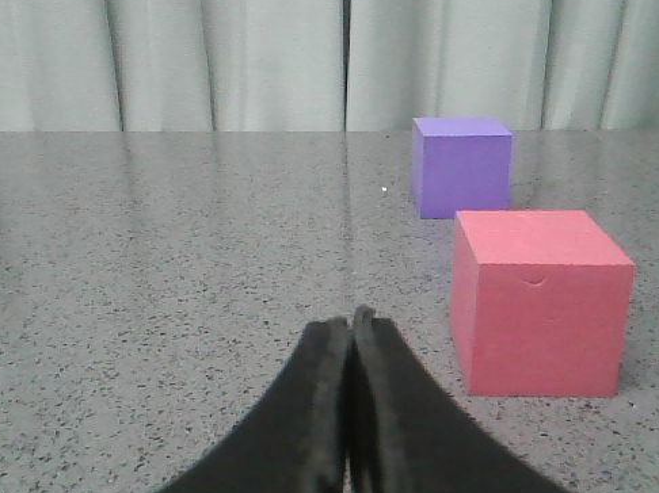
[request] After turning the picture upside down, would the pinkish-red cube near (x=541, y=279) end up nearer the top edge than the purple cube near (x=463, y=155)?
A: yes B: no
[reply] A
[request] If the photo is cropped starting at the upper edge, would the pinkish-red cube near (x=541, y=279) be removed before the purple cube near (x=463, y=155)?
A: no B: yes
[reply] A
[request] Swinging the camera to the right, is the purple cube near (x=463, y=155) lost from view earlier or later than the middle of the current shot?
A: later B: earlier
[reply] A
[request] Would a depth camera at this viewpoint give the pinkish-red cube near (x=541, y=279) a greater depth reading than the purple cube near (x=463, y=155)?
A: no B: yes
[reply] A
